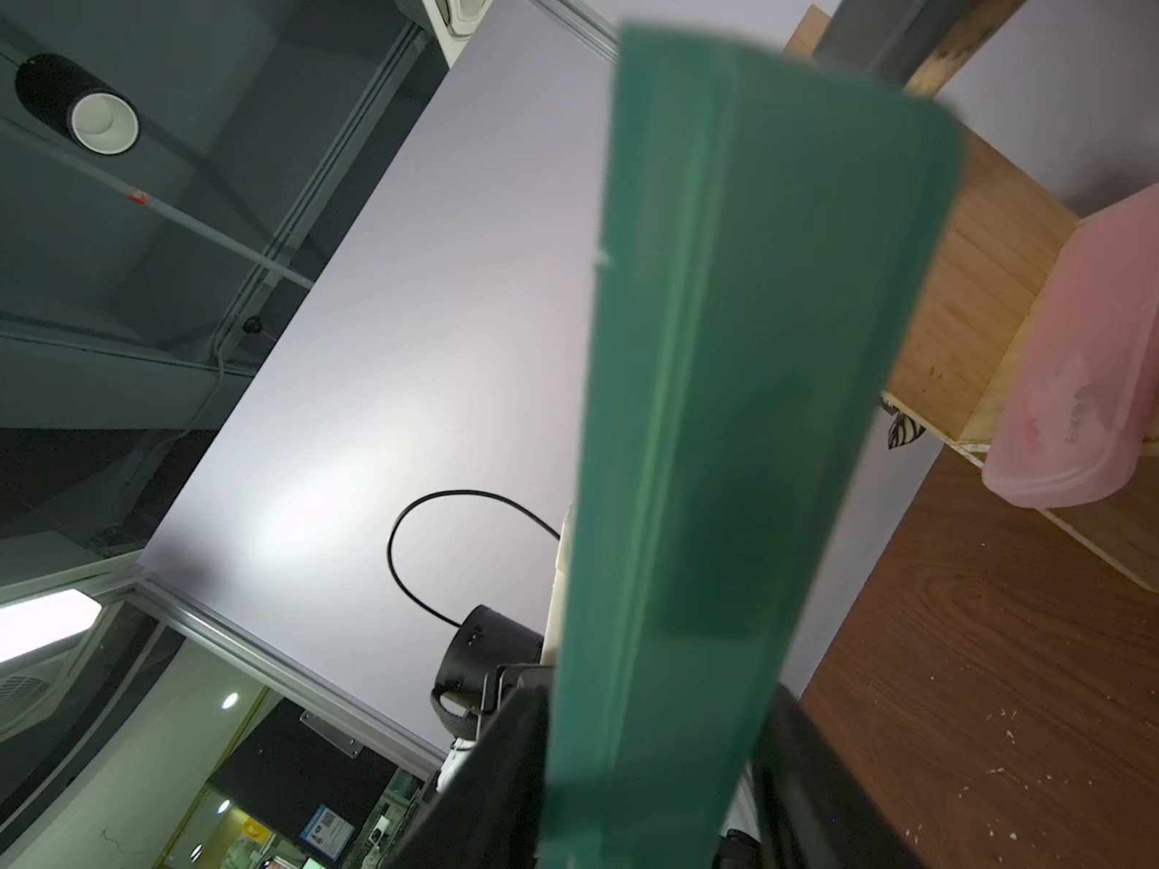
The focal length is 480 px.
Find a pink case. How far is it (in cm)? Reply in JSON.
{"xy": [1066, 445], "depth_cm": 26.0}
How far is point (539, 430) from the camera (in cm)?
75.0
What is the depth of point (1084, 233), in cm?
33.5
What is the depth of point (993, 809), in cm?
42.4
